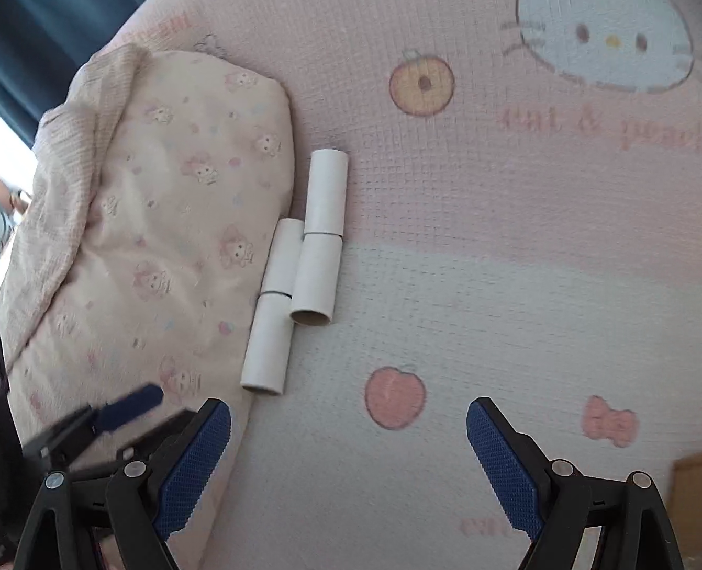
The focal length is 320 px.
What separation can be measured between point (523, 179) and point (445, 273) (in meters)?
0.113

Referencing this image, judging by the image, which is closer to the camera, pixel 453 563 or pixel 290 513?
pixel 453 563

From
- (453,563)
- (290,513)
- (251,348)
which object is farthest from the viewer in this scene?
(251,348)

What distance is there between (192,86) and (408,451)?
0.406 metres

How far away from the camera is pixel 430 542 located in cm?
17.3

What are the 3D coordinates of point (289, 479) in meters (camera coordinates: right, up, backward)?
(-0.052, -0.165, -0.235)

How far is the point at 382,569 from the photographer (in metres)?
0.170

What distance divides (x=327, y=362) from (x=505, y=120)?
0.868 ft

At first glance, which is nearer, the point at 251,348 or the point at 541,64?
the point at 541,64

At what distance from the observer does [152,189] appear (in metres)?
0.254

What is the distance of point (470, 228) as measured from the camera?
282 millimetres

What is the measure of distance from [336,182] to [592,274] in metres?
0.271

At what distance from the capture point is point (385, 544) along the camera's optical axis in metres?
0.182

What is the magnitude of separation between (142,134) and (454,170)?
0.307 meters

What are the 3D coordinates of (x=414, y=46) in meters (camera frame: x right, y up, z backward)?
(0.056, 0.211, -0.221)

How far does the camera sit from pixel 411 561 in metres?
0.168

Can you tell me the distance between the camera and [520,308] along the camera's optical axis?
243mm

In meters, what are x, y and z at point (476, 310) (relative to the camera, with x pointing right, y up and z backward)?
(0.106, -0.021, -0.259)

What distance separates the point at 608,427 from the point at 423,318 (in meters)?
0.185

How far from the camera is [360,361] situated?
274mm

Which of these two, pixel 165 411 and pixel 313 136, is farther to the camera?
pixel 313 136

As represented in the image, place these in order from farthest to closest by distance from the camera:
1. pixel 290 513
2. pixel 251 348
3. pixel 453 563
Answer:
pixel 251 348, pixel 290 513, pixel 453 563

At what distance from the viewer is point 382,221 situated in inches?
13.09
